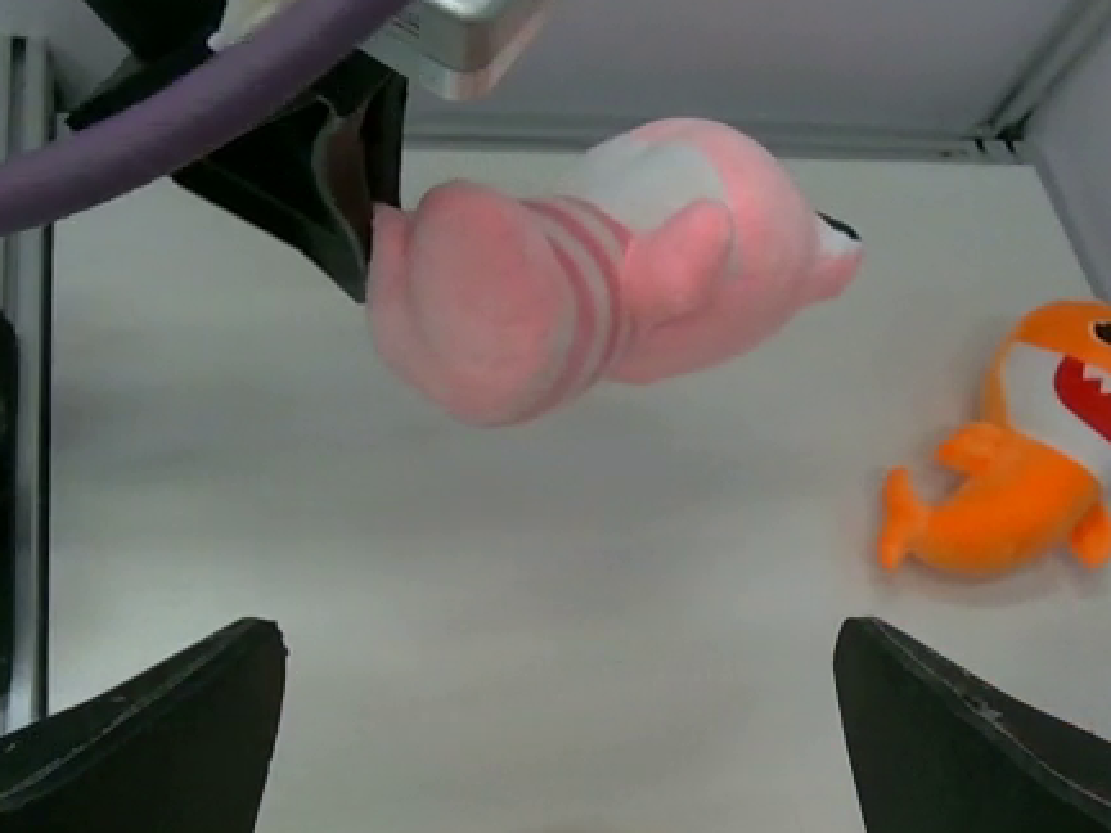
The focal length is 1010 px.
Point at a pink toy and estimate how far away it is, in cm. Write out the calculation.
Location: (677, 250)
Endpoints: (375, 334), (809, 207)
Apparent size = √((809 − 375)² + (334 − 207)²) = 452 px
Physical size ≈ 14.9 cm
Distance = focal length × physical size ÷ apparent size = 1010 × 14.9 ÷ 452 = 33.3 cm
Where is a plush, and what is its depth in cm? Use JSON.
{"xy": [1078, 386], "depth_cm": 58.0}
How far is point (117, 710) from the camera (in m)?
0.104
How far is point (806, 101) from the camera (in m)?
0.785
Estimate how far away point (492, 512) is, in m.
0.551
